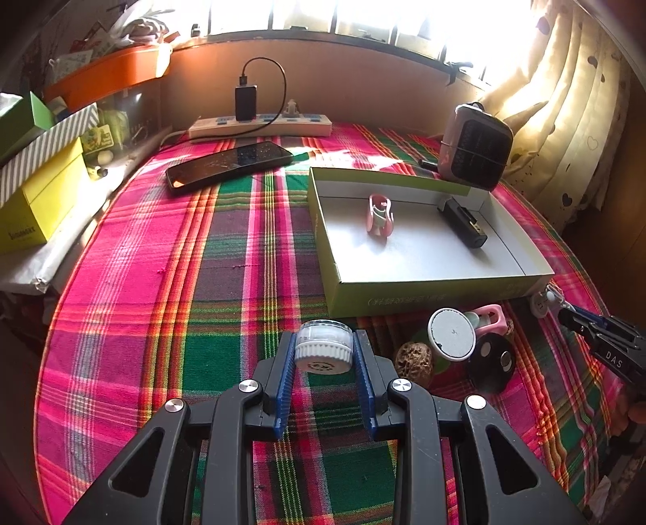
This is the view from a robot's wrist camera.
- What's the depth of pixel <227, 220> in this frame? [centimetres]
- 21.4 cm
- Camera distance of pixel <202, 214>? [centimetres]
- 21.7 cm
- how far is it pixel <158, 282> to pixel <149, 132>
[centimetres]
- 45.6 cm
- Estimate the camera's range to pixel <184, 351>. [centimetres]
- 13.2 cm
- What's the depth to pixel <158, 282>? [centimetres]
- 16.1 cm
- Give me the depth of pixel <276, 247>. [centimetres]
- 19.7 cm
